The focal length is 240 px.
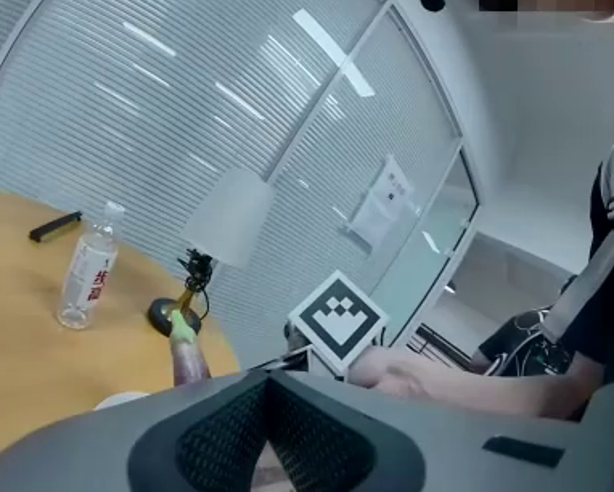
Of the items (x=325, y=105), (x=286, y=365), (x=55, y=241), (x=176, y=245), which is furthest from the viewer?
(x=325, y=105)

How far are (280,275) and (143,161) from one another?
0.80 metres

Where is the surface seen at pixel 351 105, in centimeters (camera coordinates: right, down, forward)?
(22.6, -66.4, 107.6)

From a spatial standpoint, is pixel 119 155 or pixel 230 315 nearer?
pixel 119 155

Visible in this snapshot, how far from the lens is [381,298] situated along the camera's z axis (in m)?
1.85

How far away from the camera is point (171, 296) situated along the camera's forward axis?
60.3 cm

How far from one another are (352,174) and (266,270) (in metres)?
0.65

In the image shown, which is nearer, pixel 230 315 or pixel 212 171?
pixel 212 171

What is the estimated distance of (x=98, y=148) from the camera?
0.59 meters

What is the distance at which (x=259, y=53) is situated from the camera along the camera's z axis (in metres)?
0.77

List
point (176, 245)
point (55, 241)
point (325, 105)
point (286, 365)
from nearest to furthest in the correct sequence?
1. point (286, 365)
2. point (55, 241)
3. point (176, 245)
4. point (325, 105)

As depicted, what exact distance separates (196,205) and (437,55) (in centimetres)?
171.3

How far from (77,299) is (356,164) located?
122.5 centimetres

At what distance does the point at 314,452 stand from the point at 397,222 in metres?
1.63

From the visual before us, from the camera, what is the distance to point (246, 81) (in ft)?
2.59

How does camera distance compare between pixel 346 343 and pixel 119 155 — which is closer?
pixel 346 343

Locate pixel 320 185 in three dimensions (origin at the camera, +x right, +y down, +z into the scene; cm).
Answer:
(6.8, -28.5, 114.1)

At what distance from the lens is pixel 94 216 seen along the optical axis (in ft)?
2.11

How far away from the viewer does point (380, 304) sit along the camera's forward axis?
187.2 cm

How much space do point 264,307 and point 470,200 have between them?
2254 millimetres

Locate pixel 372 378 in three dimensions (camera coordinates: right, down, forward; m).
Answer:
(0.060, 0.116, 0.200)

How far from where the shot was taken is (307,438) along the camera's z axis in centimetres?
7.6

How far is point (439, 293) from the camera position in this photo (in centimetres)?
236.0
